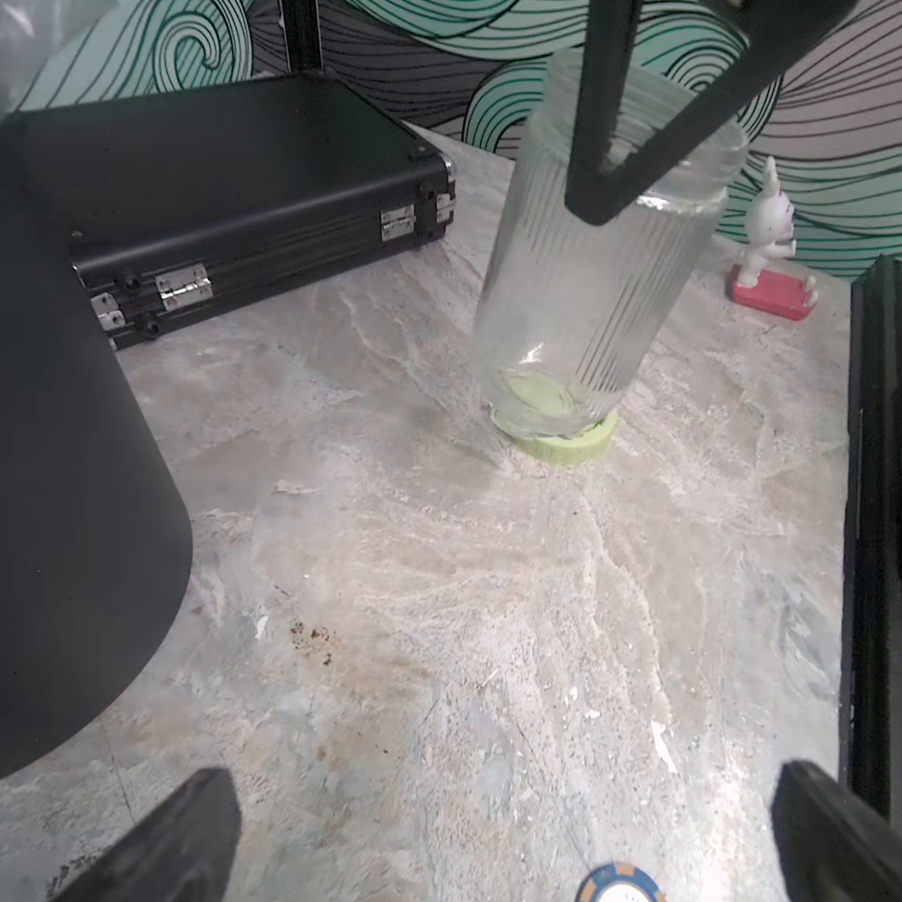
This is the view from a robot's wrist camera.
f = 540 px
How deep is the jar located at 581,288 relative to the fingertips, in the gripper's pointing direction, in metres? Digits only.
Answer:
0.15
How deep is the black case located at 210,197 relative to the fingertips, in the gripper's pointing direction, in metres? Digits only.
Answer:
0.36
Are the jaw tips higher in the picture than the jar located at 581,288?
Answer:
no
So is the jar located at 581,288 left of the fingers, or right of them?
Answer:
right
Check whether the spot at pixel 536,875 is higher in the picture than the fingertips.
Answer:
no
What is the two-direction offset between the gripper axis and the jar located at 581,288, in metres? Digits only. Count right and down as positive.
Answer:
(0.03, -0.05)
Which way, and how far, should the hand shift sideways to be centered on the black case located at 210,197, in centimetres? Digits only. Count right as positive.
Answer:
-21
